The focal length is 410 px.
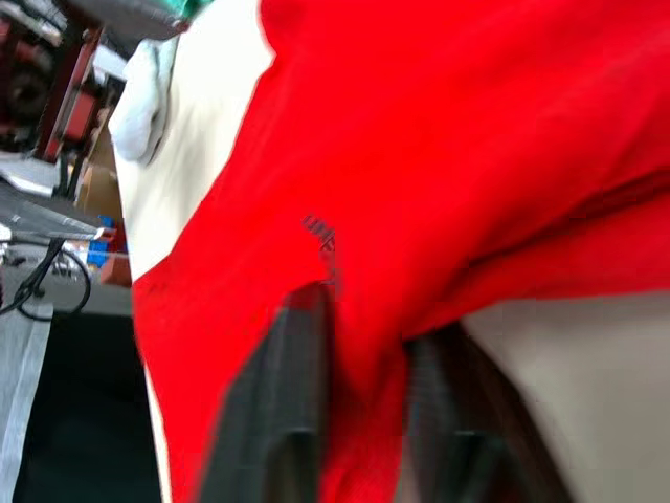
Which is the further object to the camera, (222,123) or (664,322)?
(222,123)

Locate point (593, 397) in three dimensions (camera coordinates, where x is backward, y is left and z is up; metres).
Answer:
(-0.067, -0.042, -0.024)

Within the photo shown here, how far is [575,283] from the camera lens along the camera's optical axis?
0.067m

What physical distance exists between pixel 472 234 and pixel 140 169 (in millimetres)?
396

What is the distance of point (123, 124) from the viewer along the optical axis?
14.17 inches

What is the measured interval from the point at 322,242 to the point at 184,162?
0.755 feet

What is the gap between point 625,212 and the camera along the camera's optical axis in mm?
64

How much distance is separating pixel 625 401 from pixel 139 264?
317 millimetres

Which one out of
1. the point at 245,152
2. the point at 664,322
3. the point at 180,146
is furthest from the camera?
the point at 180,146

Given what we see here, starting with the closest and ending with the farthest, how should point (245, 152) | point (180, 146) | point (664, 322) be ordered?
point (664, 322), point (245, 152), point (180, 146)

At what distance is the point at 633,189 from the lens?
2.45 inches

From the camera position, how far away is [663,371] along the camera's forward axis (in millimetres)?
62

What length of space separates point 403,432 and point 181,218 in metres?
0.236

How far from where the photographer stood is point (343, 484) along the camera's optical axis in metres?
0.076

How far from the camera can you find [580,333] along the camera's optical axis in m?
0.068

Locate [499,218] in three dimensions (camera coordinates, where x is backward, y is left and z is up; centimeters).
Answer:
(-6.6, -2.7, 0.5)

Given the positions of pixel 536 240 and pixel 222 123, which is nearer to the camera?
pixel 536 240

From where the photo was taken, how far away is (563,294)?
6.8 cm

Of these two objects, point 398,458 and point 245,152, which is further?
point 245,152

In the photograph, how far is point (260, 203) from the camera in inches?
5.80

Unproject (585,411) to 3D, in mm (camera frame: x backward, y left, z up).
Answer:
(-67, -41, -27)
